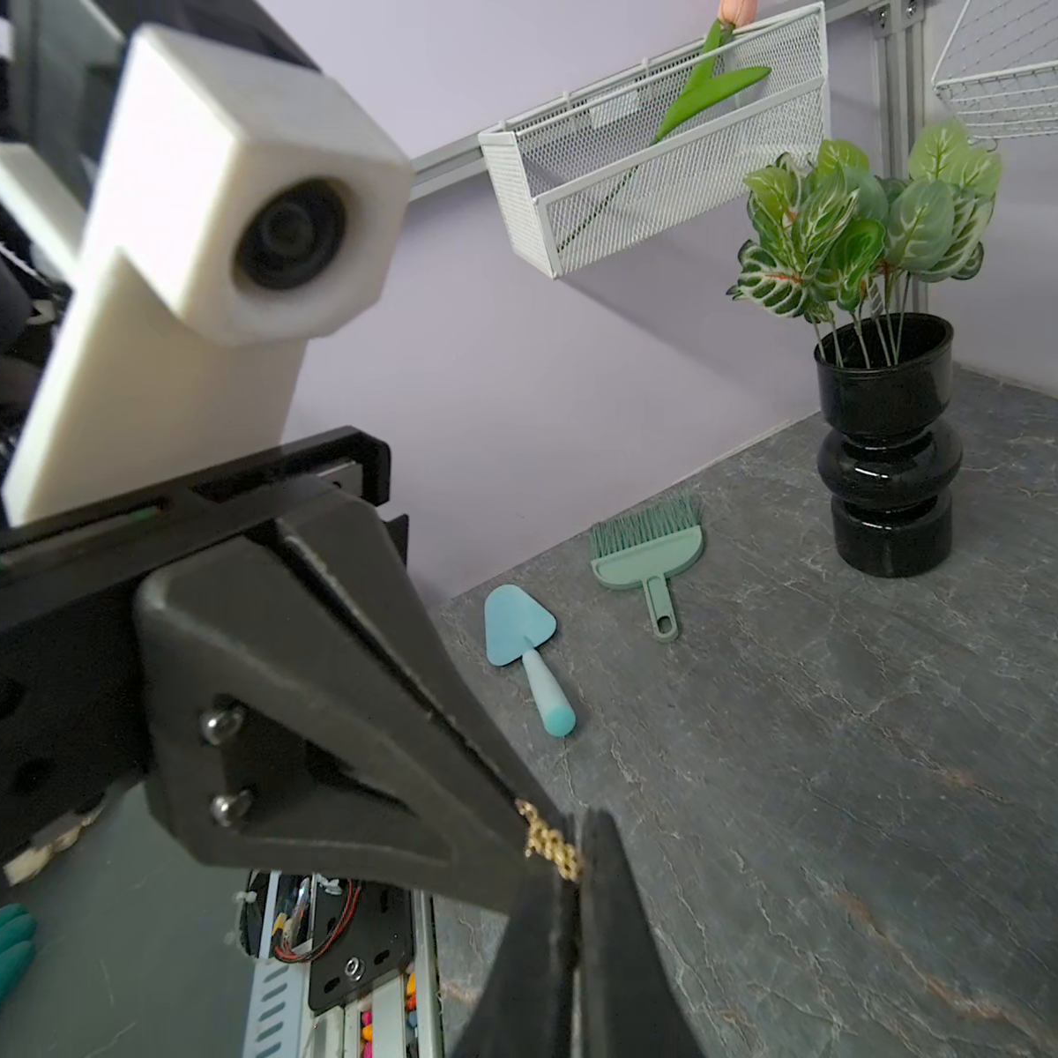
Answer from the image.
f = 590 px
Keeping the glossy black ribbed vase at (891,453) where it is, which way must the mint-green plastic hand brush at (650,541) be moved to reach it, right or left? right
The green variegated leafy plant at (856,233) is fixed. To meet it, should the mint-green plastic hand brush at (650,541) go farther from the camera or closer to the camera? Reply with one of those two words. closer
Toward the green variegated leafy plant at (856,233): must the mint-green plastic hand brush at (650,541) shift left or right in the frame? right
